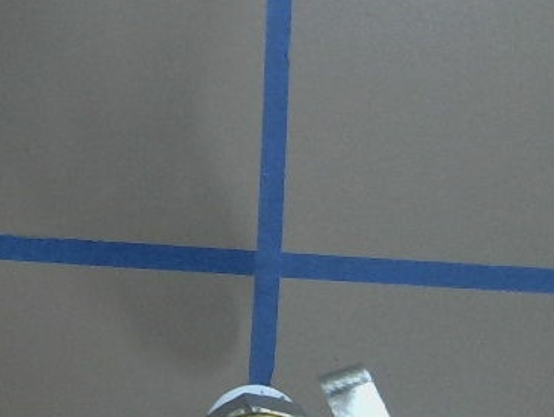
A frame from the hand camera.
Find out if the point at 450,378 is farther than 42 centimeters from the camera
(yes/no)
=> no
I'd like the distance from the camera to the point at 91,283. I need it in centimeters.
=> 27.4 centimeters
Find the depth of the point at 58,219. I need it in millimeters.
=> 272 millimeters
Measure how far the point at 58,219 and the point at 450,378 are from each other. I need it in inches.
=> 6.6 inches
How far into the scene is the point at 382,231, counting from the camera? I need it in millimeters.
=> 283 millimeters
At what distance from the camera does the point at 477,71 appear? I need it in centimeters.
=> 28.6 centimeters
